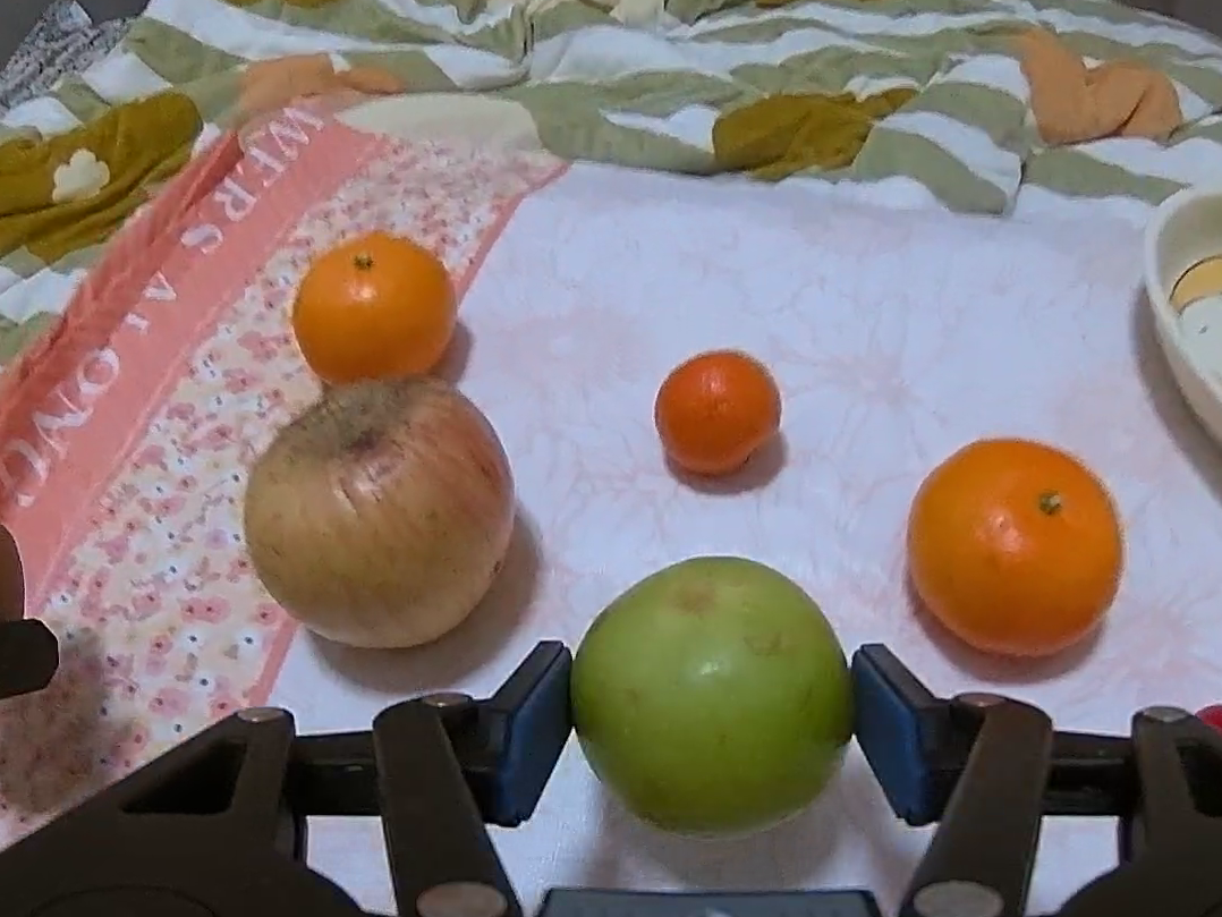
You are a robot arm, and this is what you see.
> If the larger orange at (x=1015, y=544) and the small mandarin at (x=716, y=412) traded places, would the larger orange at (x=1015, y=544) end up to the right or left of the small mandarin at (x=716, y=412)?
left
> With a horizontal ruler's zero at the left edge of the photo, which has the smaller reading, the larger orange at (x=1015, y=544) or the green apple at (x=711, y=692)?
the green apple
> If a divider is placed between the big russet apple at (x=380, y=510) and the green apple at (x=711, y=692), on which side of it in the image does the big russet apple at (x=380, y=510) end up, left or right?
left
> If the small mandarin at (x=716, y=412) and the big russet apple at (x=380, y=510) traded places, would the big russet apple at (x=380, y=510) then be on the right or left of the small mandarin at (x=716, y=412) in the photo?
right
